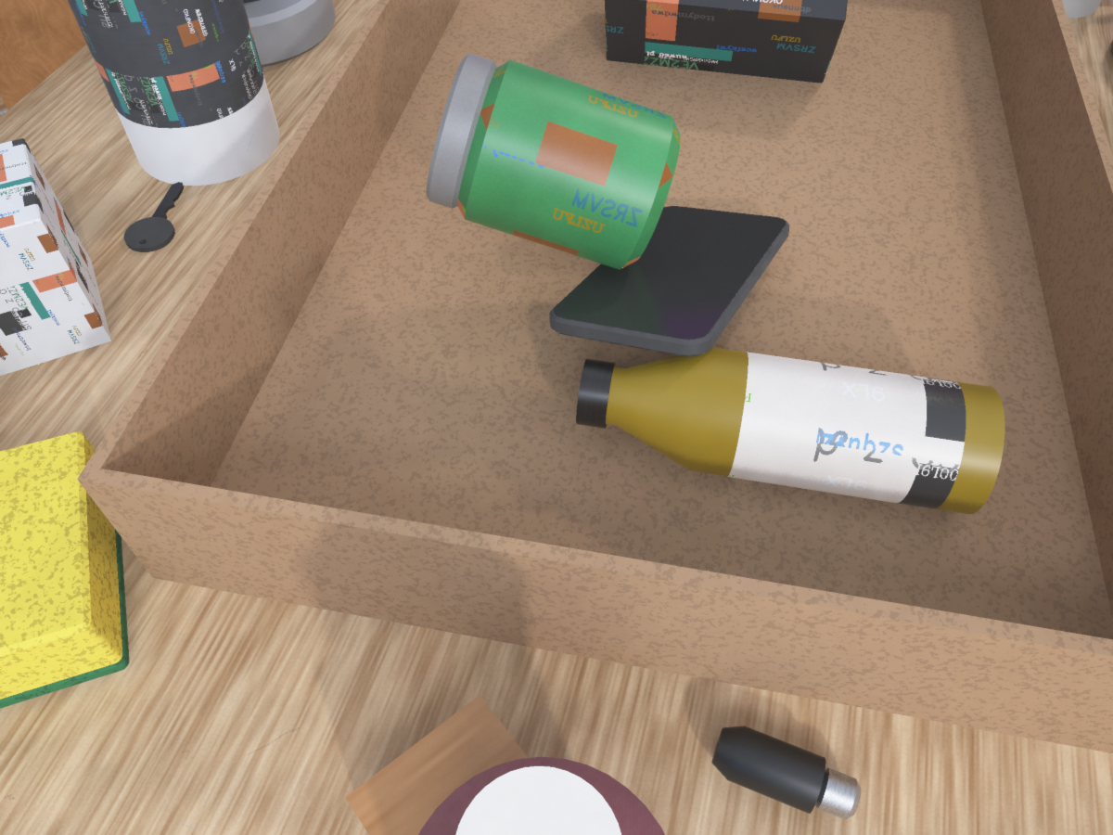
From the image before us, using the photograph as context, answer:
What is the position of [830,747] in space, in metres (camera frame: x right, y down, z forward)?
(0.103, 0.124, 0.329)

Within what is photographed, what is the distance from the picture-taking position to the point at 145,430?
0.338 m

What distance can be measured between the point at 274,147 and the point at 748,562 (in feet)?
1.287

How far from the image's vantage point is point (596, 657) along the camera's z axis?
1.142 ft

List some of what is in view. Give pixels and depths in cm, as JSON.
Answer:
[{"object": "phone", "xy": [675, 283], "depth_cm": 41.5}, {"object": "key", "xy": [155, 225], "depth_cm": 50.5}]

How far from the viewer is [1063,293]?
0.449 metres

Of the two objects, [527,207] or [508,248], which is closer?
[527,207]

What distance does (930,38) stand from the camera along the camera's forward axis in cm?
63.4

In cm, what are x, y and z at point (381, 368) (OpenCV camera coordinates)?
(-8.8, -2.4, 43.9)

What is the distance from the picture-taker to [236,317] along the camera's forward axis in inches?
15.61

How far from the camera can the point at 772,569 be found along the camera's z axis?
37.1cm

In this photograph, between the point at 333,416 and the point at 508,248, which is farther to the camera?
the point at 508,248

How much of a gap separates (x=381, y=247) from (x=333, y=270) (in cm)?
3.1

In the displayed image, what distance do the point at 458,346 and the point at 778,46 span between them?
1.010 ft

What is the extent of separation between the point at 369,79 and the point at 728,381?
0.295 m

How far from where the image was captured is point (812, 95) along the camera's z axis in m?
0.589

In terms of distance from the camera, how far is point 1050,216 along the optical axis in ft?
1.572

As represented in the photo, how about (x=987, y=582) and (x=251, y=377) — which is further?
(x=251, y=377)
